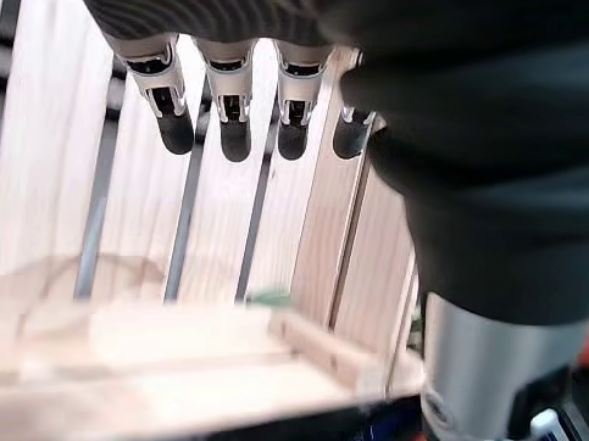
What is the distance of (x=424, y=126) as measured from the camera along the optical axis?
0.064 metres

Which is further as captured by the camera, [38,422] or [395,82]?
[38,422]

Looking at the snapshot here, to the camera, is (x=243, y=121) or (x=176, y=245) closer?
(x=243, y=121)

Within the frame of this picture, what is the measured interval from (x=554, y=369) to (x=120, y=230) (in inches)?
11.94

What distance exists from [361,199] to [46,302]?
0.272 metres

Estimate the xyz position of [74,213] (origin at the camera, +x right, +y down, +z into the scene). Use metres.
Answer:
(-0.172, -0.005, 0.289)

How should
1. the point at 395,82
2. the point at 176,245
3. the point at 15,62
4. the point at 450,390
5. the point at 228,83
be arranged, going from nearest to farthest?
the point at 395,82, the point at 450,390, the point at 228,83, the point at 15,62, the point at 176,245

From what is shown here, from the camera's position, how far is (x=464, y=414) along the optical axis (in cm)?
9.4

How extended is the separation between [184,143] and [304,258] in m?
0.257

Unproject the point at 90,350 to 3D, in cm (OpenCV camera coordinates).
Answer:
(-12.9, 8.2, 23.0)

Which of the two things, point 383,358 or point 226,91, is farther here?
point 383,358

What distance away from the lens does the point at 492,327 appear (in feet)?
0.256

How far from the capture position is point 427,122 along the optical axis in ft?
0.207

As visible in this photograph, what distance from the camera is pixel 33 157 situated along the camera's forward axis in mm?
268

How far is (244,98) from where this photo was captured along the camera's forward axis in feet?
0.493

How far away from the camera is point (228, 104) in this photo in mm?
150

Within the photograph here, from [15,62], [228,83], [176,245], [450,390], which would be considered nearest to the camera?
[450,390]

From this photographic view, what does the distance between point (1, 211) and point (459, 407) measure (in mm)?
307

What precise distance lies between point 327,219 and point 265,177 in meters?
0.075

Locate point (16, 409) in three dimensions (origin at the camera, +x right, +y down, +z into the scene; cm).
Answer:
(-13.4, 9.2, 17.2)

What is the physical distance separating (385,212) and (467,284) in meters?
0.263

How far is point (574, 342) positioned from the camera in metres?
0.079

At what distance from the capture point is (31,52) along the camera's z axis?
0.845 feet
